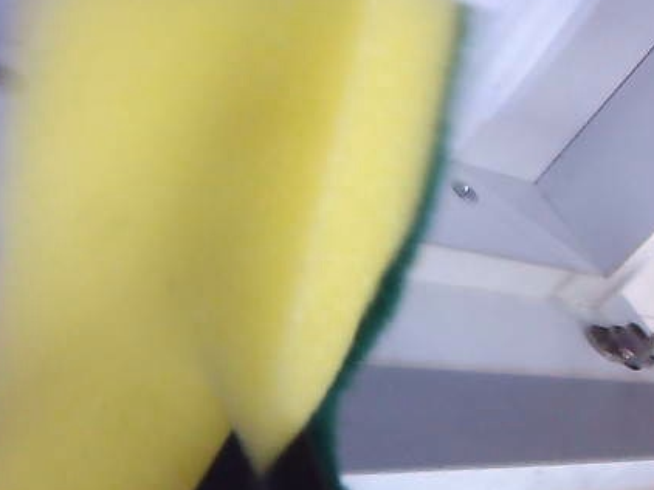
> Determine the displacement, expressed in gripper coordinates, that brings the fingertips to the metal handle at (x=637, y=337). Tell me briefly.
Move 13.8cm right, 15.2cm down and 16.2cm forward.
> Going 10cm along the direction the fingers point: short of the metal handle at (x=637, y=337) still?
Yes
